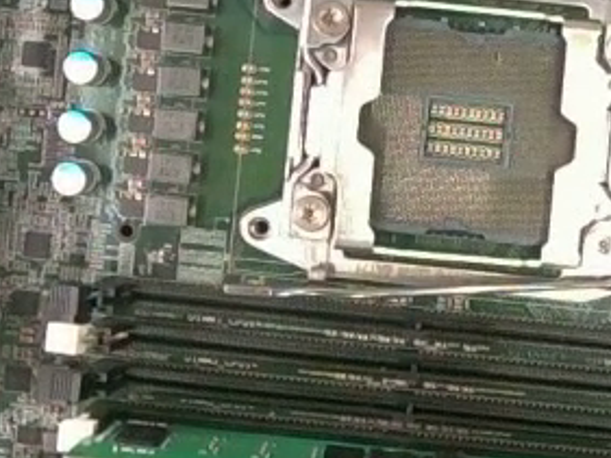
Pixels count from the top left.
> how far is pixel column 385, row 259 from pixel column 248, row 189 in real life
1.5 inches
> Say the depth of pixel column 479, row 1.
7.9 inches
> What distance separates pixel column 262, row 244 from the camera?
8.3 inches
